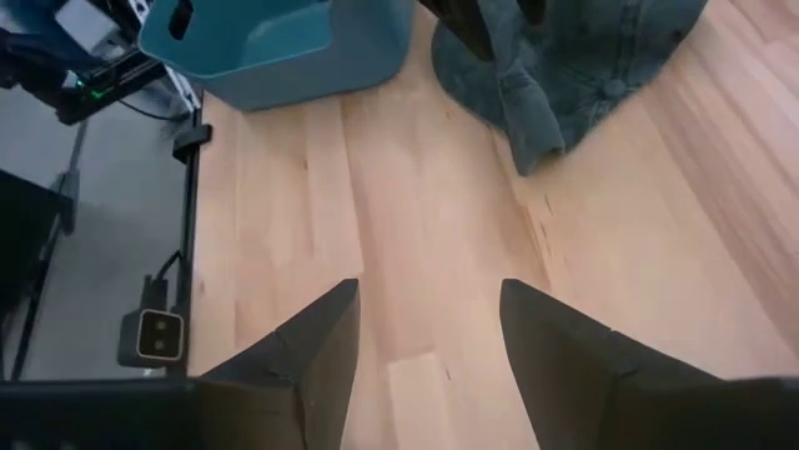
### Move the jaws to point at the teal bin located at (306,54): how far each way, in millimetres?
left: 96 millimetres / up: 75 millimetres

### Left or right of the claw is the hat?
right

### how far forward along the gripper's pointing direction is the hat relative to the finger tips
Answer in millimetres.
about 270 millimetres

### how far till the fingertips are even with the teal bin
Answer in millimetres.
about 318 millimetres

